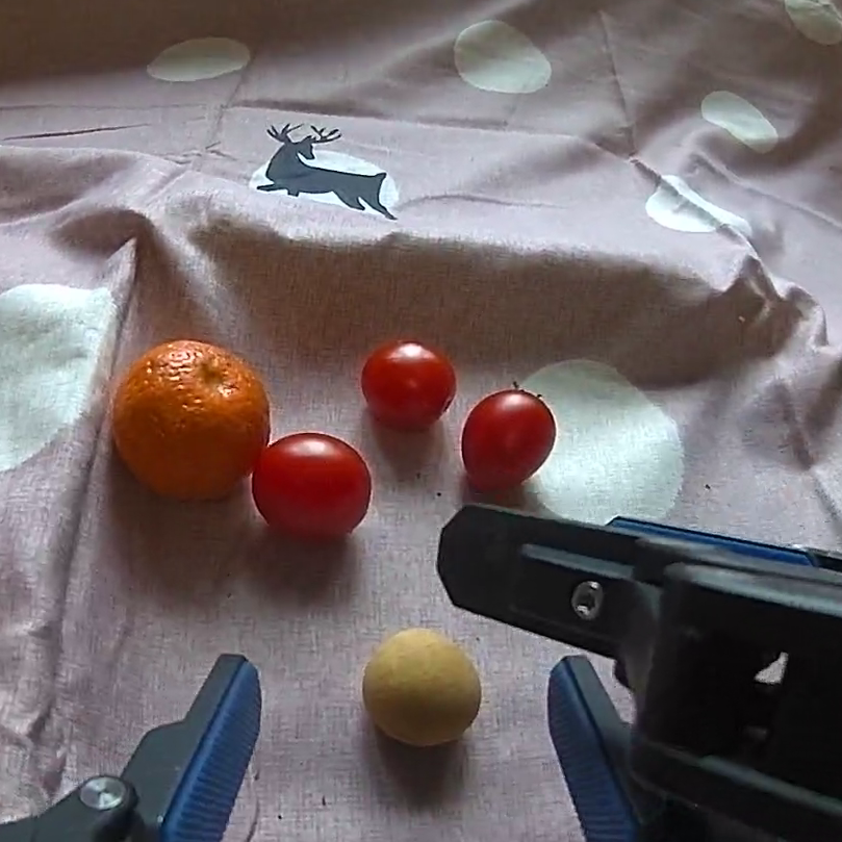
How much is the width of the tan round fruit near x=421, y=688?
A. 0.6 centimetres
B. 2.7 centimetres
C. 5.6 centimetres
D. 1.3 centimetres
B
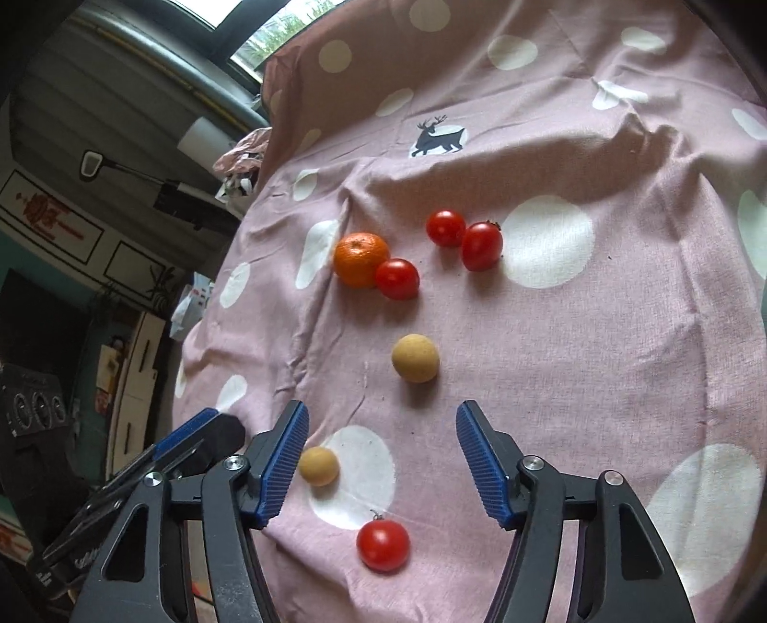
How much is the width of the tan fruit near x=415, y=357 in cm?
2.7 centimetres
